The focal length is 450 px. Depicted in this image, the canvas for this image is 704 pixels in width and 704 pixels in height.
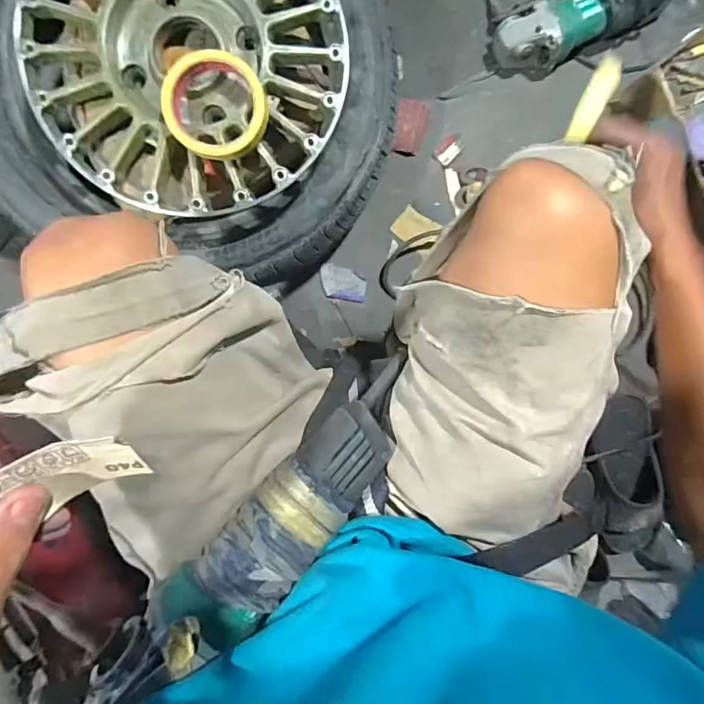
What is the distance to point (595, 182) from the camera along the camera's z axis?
10.48 inches

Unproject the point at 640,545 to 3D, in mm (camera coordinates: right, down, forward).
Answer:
(494, 329, 769)

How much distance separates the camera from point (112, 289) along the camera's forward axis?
0.28 m

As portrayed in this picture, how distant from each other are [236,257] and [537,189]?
36.0 centimetres

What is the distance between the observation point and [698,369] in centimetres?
33.9

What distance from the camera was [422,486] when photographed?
36.1 cm

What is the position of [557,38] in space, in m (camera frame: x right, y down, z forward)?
(0.284, -0.433, 0.588)

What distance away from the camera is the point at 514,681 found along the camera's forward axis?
24.7 cm

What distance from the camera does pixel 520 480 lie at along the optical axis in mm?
321

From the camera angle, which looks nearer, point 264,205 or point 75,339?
point 75,339

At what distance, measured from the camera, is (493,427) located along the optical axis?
32.3cm

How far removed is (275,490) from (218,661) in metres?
0.11

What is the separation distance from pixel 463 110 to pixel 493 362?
519 mm

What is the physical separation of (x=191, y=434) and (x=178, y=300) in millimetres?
94

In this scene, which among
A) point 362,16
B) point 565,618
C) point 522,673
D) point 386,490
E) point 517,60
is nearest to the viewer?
point 522,673

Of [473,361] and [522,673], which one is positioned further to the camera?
[473,361]

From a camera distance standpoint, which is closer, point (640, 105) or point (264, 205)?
point (264, 205)

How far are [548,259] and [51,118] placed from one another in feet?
1.59

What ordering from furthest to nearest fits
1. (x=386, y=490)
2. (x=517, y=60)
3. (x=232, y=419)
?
(x=517, y=60) → (x=386, y=490) → (x=232, y=419)

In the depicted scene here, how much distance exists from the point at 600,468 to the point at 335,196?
0.60 meters

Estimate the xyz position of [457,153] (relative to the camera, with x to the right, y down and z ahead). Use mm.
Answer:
(161, -303, 665)

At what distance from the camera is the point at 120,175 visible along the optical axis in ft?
1.52

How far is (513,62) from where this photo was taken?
62.3 centimetres
